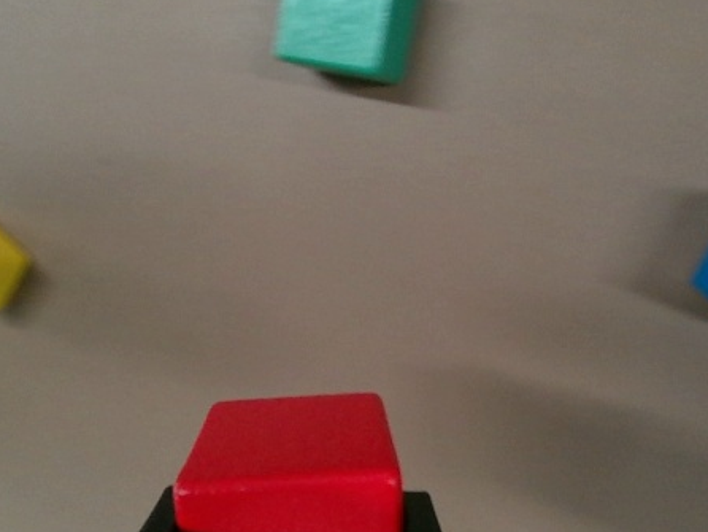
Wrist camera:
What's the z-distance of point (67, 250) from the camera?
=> about 39.6 cm
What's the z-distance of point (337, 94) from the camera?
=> about 33.0 cm
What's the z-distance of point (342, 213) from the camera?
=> about 34.2 cm
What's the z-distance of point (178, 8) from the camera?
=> about 34.6 cm
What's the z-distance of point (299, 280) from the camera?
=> about 35.6 cm
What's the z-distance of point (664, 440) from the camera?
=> about 31.7 cm
